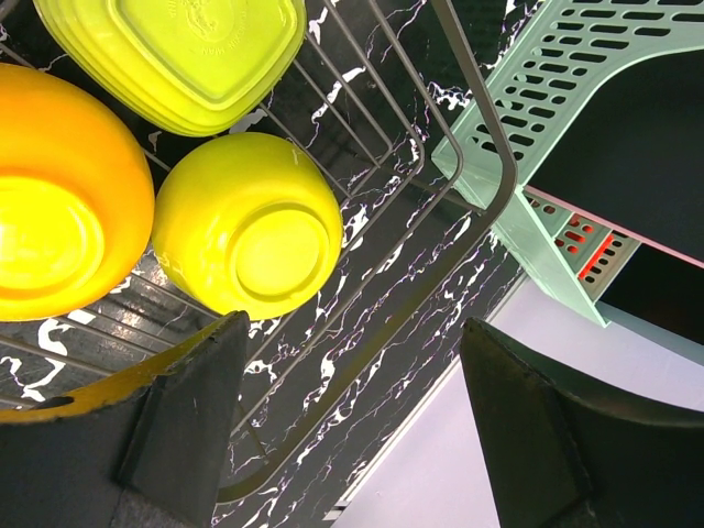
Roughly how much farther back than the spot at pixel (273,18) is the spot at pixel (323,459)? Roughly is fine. Approximately 301 mm.
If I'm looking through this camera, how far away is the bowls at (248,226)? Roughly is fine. Approximately 210 mm.
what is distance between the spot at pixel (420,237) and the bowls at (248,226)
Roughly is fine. Approximately 215 mm.
